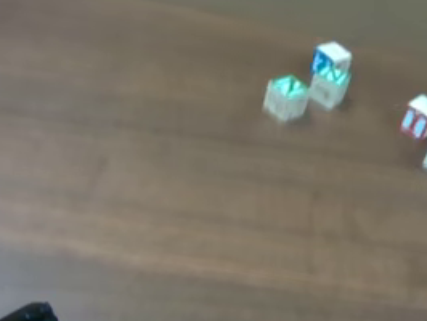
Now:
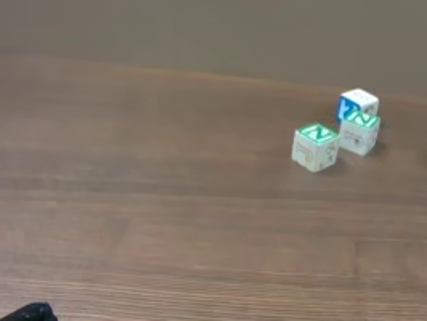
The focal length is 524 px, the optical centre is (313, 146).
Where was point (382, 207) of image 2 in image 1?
[341, 163]
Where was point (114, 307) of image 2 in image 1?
[93, 235]
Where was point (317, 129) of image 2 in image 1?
[289, 81]
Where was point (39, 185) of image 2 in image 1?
[24, 113]
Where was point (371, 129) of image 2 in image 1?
[341, 85]
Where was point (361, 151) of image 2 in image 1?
[329, 105]
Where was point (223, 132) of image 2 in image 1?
[201, 74]
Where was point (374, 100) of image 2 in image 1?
[347, 55]
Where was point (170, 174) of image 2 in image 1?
[149, 113]
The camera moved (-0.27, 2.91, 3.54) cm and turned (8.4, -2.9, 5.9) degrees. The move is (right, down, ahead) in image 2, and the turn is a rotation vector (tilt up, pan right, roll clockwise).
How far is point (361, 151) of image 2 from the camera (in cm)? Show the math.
Match in image 1: (329, 105)
Lens distortion: small
Without the rotation = (329, 105) rotated by (-8.4, 2.9, -5.9) degrees = (355, 179)
Shift in y = 179 - 151 = 28 px
Pixels from centre = 179 - 146 = 33 px
Depth = (focal length * move down - pixels from centre * move ahead) / shift = (524 * 2.91 - 33 * 3.54) / 28 = (1524.84 - 116.82) / 28 = 1408.02 / 28 = 50.3 cm
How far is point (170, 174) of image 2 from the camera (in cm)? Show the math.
Match in image 1: (149, 113)
Lens distortion: small
Without the rotation = (149, 113) rotated by (-8.4, 2.9, -5.9) degrees = (179, 205)
Shift in y = 205 - 174 = 31 px
Pixels from centre = 205 - 146 = 59 px
Depth = (focal length * move down - pixels from centre * move ahead) / shift = (524 * 2.91 - 59 * 3.54) / 31 = (1524.84 - 208.86) / 31 = 1315.98 / 31 = 42.5 cm
